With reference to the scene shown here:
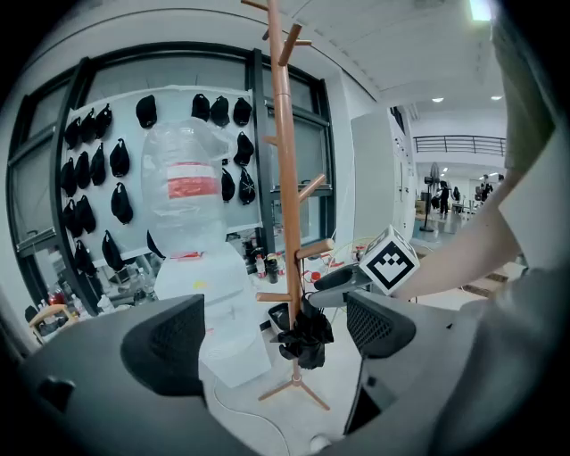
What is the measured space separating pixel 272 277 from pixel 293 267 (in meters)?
0.820

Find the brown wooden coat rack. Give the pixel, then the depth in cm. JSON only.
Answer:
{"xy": [288, 206], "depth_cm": 23.7}

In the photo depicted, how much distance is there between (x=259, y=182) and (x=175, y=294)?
915mm

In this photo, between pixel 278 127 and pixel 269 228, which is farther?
pixel 269 228

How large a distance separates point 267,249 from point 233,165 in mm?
736

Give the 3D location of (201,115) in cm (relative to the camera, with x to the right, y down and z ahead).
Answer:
(-59.1, -80.1, 68.9)

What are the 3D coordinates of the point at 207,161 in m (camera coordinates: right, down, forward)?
(-0.241, -0.210, 0.359)

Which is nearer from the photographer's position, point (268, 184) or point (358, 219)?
point (268, 184)

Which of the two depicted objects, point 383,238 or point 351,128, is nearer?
point 383,238

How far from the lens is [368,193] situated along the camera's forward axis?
1.181 metres

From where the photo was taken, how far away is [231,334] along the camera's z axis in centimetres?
43.0

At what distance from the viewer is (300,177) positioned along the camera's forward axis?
50.60 inches

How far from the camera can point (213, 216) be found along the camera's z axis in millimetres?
406

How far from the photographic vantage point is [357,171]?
122.7 centimetres

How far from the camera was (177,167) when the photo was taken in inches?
11.50

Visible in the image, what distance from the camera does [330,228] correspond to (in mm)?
1650

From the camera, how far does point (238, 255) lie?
45.6cm

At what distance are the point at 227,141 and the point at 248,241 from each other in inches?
37.95
